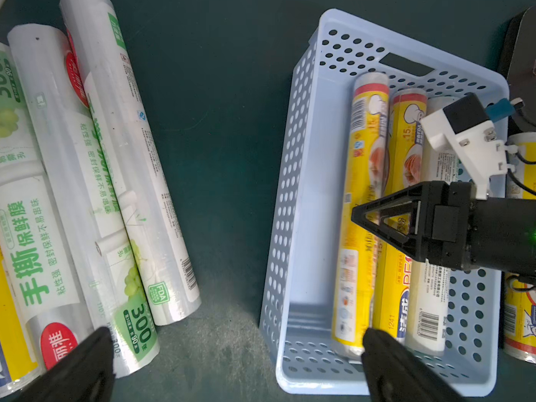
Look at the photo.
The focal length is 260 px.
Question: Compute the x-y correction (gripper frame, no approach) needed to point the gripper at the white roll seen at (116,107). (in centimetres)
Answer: To center the white roll seen at (116,107) on the tool axis, the gripper moves 11.4 centimetres to the left and 5.4 centimetres up.

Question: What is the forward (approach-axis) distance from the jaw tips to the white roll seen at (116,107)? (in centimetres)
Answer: Only counting the approach direction, the white roll seen at (116,107) is forward of the fingertip plane by 18.2 centimetres.

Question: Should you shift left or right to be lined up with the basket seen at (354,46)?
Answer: Relative to the gripper, the basket seen at (354,46) is on the right.

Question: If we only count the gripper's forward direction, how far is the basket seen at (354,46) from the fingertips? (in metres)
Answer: Measured along the approach axis, the fingertips are short of the basket seen at (354,46) by 0.259 metres.

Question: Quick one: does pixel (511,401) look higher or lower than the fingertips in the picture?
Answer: Pixel (511,401) is lower in the picture.

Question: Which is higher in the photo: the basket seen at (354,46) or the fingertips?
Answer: In the photo, the basket seen at (354,46) appears higher than the fingertips.

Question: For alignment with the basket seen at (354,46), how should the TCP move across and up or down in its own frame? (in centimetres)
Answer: The in-plane displacement from the gripper axis to the basket seen at (354,46) amounts to 12.2 centimetres to the right and 10.2 centimetres up.

